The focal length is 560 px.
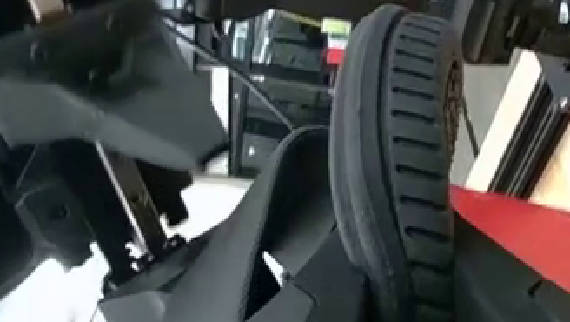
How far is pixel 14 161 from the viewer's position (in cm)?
21.2

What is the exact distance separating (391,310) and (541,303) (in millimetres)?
20

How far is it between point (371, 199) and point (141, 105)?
9.7cm

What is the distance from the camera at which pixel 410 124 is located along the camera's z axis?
9.2cm

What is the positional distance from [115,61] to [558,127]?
1.827 feet

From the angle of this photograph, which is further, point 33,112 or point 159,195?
point 159,195

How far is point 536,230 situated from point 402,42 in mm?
380

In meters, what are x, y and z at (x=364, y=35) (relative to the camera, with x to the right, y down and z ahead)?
(0.015, -0.024, 0.105)

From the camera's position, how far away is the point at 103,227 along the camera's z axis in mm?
222

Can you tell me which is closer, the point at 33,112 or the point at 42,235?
the point at 33,112

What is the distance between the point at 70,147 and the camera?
8.27 inches

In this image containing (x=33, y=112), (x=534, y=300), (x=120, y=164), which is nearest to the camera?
(x=534, y=300)

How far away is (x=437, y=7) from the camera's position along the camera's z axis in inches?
20.63

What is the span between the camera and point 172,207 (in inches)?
8.87

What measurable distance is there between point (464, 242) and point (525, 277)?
0.57 inches

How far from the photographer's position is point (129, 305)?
20.8cm

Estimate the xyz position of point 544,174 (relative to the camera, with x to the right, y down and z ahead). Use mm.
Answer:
(306, 17, 632)

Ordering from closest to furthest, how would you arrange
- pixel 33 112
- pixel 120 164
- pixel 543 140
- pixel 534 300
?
pixel 534 300
pixel 33 112
pixel 120 164
pixel 543 140

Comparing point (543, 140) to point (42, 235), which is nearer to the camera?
point (42, 235)

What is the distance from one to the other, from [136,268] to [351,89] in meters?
0.15

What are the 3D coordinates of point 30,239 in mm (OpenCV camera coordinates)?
(-90, 28, 214)

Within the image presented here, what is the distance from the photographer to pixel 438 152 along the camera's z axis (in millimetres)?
90

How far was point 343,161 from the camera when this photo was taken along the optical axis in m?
0.09
